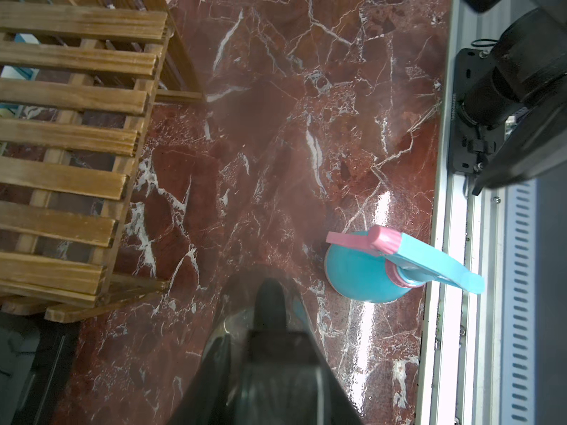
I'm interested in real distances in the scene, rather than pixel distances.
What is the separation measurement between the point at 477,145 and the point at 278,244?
12.65 inches

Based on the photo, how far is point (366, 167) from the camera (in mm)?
383

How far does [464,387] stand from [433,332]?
6.9 centimetres

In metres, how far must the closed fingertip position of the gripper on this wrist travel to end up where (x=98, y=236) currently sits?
0.191

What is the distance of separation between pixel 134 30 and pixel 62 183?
169mm

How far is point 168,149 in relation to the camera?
14.90 inches

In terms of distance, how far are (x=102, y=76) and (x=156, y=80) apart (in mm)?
60

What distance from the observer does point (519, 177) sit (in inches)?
3.11

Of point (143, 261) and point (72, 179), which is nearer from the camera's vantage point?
point (72, 179)

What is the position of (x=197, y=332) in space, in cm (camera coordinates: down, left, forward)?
(15.9, 12.3, 32.7)

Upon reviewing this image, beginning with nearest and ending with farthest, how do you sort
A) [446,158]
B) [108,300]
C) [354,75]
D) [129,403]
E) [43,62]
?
[108,300]
[43,62]
[129,403]
[446,158]
[354,75]

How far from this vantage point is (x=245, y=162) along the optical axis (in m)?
0.378

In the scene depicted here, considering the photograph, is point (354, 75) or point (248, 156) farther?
point (354, 75)

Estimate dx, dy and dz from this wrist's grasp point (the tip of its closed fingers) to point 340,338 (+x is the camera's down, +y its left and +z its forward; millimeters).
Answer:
(111, -84, 239)

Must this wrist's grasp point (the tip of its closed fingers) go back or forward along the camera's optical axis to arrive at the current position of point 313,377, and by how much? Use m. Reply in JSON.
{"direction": "back", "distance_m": 0.028}

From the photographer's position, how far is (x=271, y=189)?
37.1cm

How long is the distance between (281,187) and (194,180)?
0.460ft

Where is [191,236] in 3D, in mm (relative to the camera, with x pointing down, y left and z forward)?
(35, 141, 353)

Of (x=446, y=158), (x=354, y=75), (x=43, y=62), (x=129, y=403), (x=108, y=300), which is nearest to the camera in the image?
(x=108, y=300)

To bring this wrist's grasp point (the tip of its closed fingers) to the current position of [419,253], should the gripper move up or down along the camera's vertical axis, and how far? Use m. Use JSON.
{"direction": "up", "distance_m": 0.026}

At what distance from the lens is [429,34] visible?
0.432 metres

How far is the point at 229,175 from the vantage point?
0.373 metres

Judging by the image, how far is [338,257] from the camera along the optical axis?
28.9 cm

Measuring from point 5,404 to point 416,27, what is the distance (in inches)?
29.91

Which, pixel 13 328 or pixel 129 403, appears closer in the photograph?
pixel 13 328

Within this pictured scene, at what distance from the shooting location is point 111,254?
0.675 feet

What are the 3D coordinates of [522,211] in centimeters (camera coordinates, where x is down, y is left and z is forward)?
(-0.2, -34.3, 37.5)
